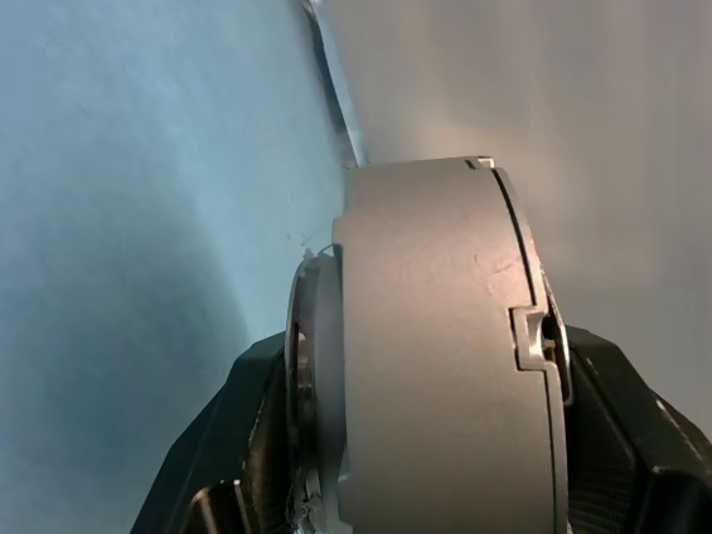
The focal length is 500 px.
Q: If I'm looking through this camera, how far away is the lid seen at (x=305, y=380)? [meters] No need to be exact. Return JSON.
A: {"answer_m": 0.08}
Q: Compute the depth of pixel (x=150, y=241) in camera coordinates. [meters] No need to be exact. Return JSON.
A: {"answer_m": 0.16}
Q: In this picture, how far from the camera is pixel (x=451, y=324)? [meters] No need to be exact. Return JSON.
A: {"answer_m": 0.07}
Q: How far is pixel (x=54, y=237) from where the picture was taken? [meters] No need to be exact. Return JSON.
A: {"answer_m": 0.12}
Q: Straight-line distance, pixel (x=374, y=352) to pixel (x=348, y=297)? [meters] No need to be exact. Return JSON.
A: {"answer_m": 0.01}
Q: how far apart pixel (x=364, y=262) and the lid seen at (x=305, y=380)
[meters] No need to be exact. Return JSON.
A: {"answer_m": 0.02}
